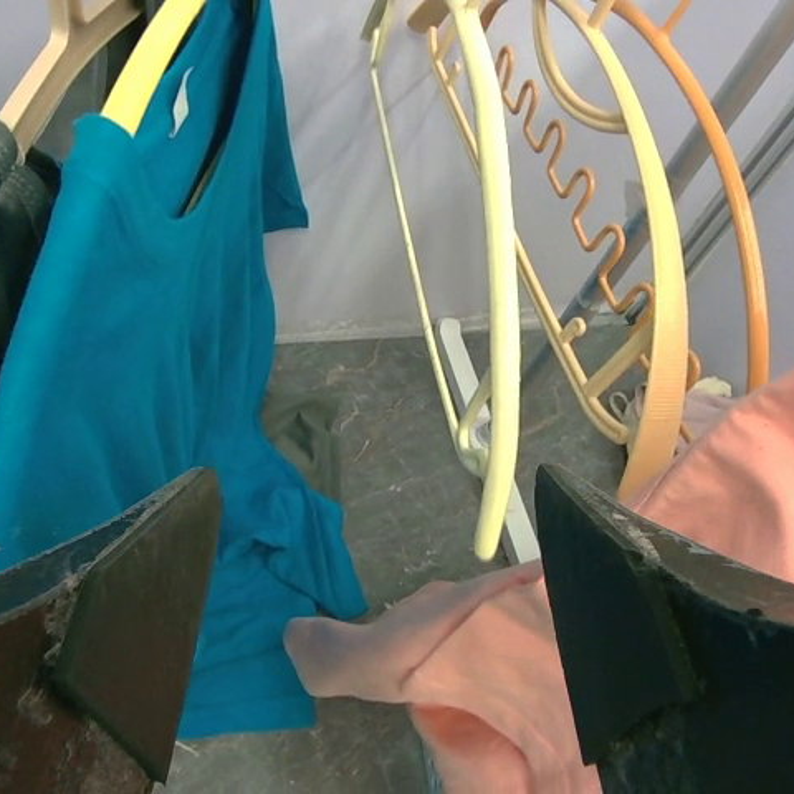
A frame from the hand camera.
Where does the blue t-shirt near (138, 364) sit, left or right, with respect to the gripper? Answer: Left
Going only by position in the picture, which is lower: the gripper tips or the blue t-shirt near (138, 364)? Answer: The gripper tips
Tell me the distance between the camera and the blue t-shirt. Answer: 26.5 centimeters
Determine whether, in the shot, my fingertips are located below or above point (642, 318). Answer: Below
